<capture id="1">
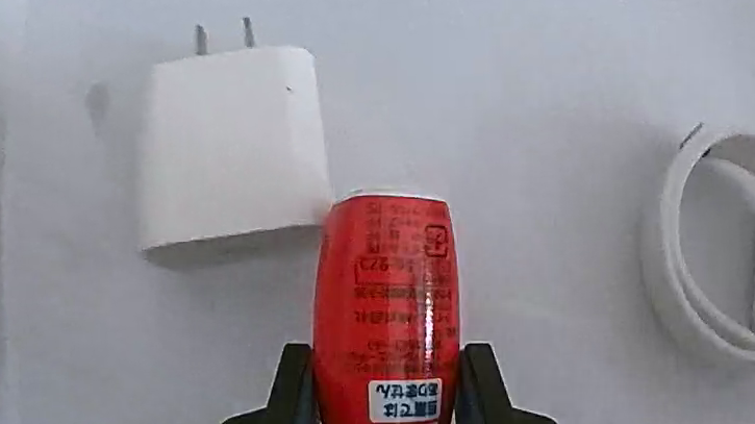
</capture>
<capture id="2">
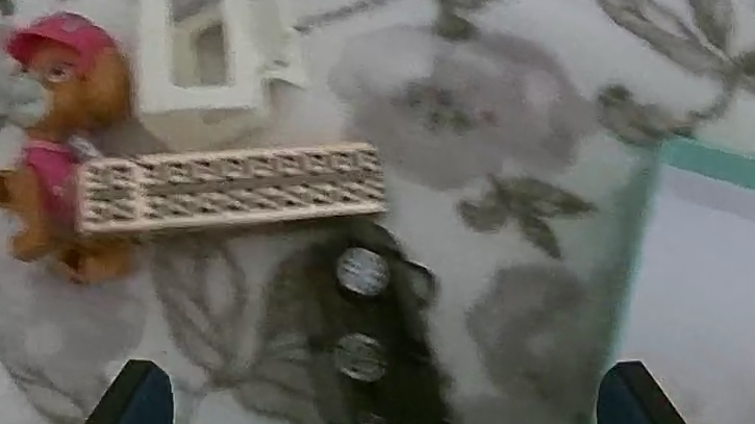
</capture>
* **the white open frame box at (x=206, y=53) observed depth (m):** 0.181
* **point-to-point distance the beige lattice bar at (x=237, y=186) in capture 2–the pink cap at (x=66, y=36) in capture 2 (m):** 0.072
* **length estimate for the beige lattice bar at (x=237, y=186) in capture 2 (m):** 0.081
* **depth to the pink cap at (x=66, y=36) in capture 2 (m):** 0.168
